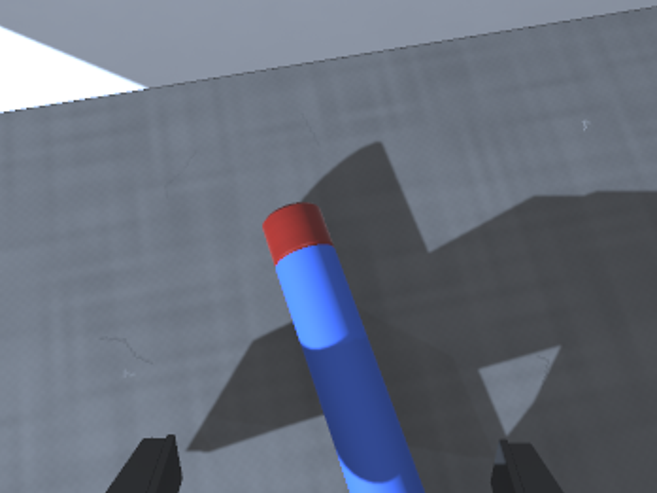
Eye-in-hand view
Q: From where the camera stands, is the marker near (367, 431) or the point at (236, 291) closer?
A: the marker near (367, 431)
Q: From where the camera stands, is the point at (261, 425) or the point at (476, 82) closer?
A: the point at (261, 425)
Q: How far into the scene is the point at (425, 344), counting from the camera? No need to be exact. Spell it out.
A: one hundred forty-five millimetres
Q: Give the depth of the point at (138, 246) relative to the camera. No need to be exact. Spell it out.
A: one hundred fifty-five millimetres
